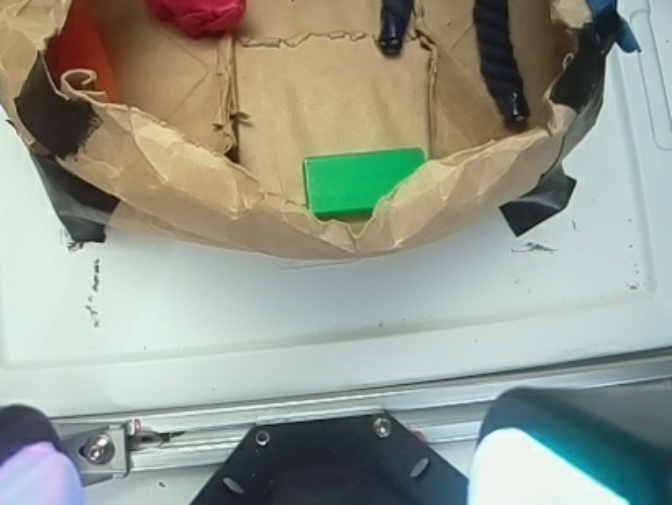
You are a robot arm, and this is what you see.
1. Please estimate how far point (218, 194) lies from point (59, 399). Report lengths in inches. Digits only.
6.9
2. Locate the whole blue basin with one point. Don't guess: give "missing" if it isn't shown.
missing
